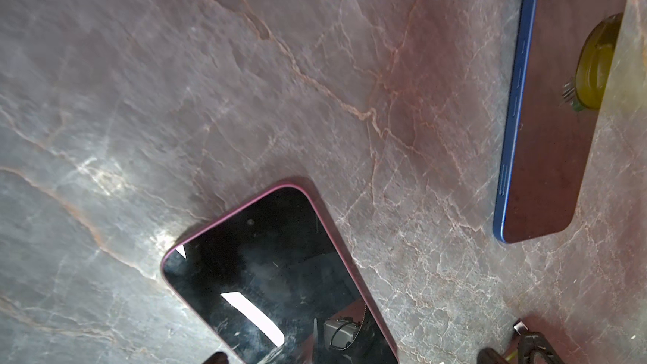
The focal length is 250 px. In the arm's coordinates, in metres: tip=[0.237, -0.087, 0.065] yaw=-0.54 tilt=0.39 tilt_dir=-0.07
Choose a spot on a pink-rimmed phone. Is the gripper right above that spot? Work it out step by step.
Pink-rimmed phone: at (277, 293)
Going straight down, the gripper lands at: (324, 293)
Offset right in the picture ≈ -0.025 m
Offset up in the picture ≈ 0.004 m
Picture right, in the arm's axes = (cos(yaw), sin(yaw)) = (cos(-0.54), sin(-0.54)) = (0.858, -0.514)
Picture up, in the arm's axes = (-sin(yaw), cos(yaw)) = (0.514, 0.858)
Move = offset right × picture right + offset up × picture up = -0.025 × (0.858, -0.514) + 0.004 × (0.514, 0.858) = (-0.019, 0.016) m
Goal = tip + move = (0.237, -0.087) + (-0.019, 0.016) = (0.218, -0.071) m
Distance to move = √((-0.019)² + 0.016²) = 0.025 m
Lined up (within 0.02 m)? 0.025 ≥ 0.02, so no
